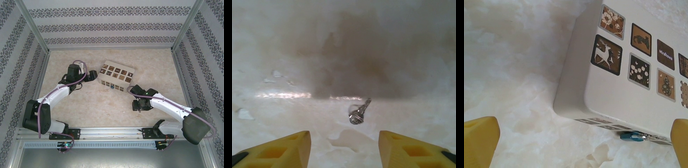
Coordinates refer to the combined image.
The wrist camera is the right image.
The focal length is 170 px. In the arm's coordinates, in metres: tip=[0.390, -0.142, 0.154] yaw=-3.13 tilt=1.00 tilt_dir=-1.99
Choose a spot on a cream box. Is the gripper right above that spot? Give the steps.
Cream box: pixel (622, 88)
Spot straight below the gripper: (520, 133)
Gap right in the image ≈ 0.082 m
Gap up in the image ≈ 0.046 m
Image right, in the arm's axes = (cos(yaw), sin(yaw)) = (cos(-3.13), sin(-3.13)) = (-1.000, -0.012)
Image up, in the arm's axes = (-sin(yaw), cos(yaw)) = (0.012, -1.000)
Move = gap right * image right + gap up * image up = 0.082 * (-1.000, -0.012) + 0.046 * (0.012, -1.000) = (-0.081, -0.047) m
Target = tip + move = (0.390, -0.142) + (-0.081, -0.047) = (0.309, -0.189) m
Length of the move = sqrt((-0.081)^2 + (-0.047)^2) = 0.094 m
Lined up (within 0.02 m)? 0.094 >= 0.02, so no
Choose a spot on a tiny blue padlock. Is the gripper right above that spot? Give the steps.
Tiny blue padlock: pixel (633, 135)
Spot straight below the gripper: (520, 133)
Gap right in the image ≈ 0.145 m
Gap up in the image ≈ -0.001 m
Image right, in the arm's axes = (cos(yaw), sin(yaw)) = (cos(-3.13), sin(-3.13)) = (-1.000, -0.012)
Image up, in the arm's axes = (-sin(yaw), cos(yaw)) = (0.012, -1.000)
Move = gap right * image right + gap up * image up = 0.145 * (-1.000, -0.012) + (-0.001) * (0.012, -1.000) = (-0.145, -0.001) m
Target = tip + move = (0.390, -0.142) + (-0.145, -0.001) = (0.245, -0.143) m
Length of the move = sqrt((-0.145)^2 + (-0.001)^2) = 0.145 m
Lined up (within 0.02 m)? 0.145 >= 0.02, so no
